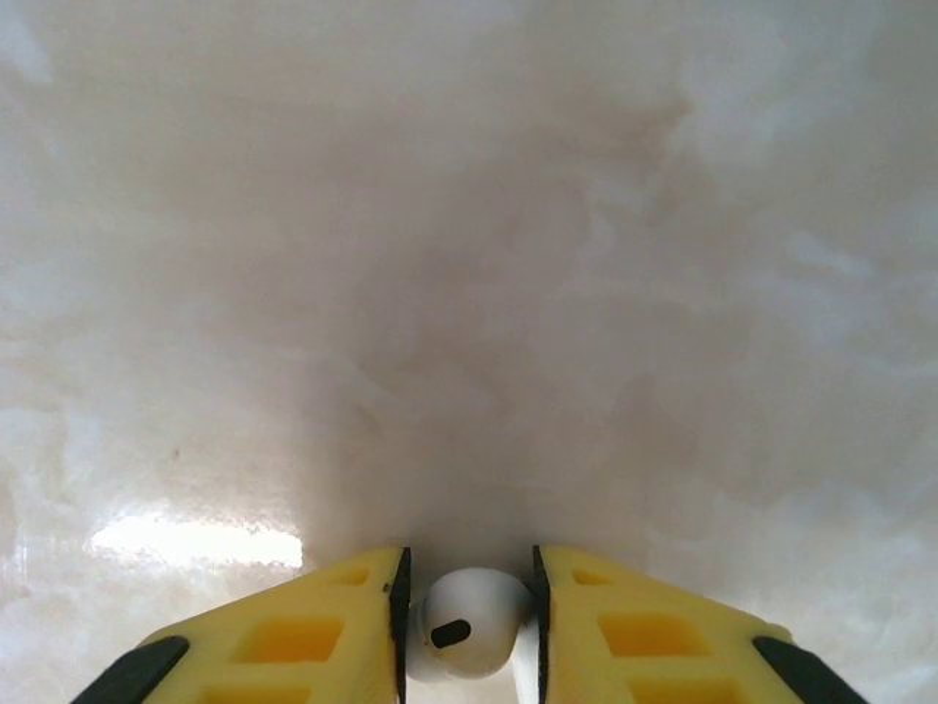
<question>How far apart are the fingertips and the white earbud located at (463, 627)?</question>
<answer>0.009 meters</answer>
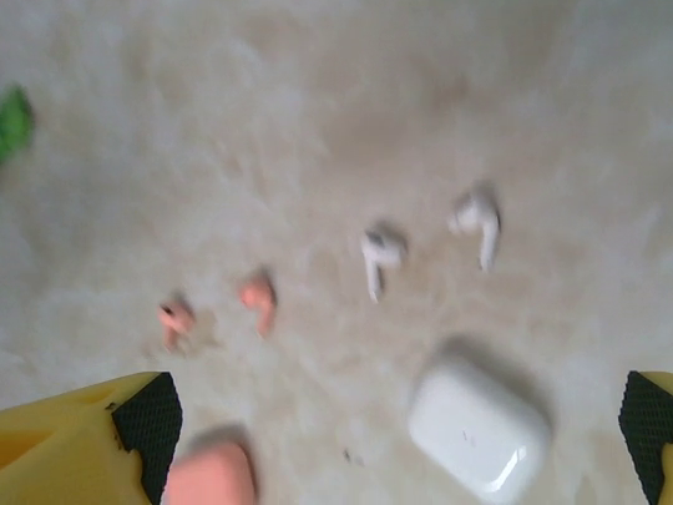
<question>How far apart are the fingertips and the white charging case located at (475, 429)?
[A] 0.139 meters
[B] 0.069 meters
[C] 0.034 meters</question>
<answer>[A] 0.139 meters</answer>
